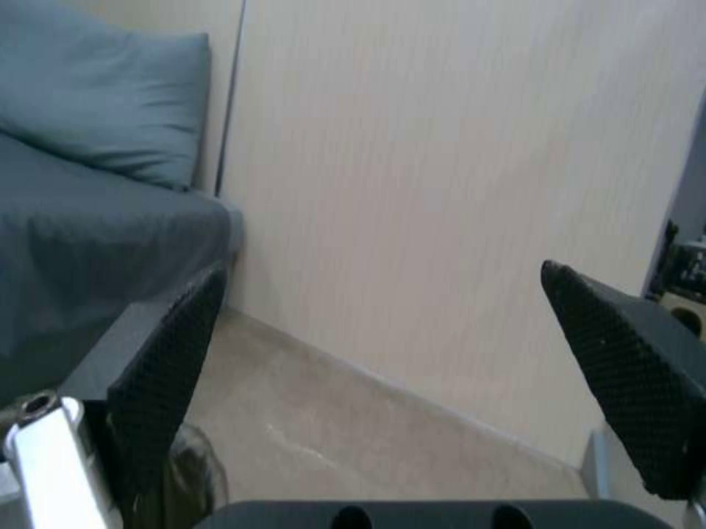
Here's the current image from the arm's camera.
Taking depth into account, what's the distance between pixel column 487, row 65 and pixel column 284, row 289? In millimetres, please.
862 millimetres
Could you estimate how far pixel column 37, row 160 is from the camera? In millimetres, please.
920 millimetres
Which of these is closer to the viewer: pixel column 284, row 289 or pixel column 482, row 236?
pixel column 482, row 236
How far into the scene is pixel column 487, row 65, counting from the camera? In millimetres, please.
1032 millimetres
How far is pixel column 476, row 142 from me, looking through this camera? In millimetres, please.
1068 millimetres
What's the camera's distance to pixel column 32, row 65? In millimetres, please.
1079 millimetres
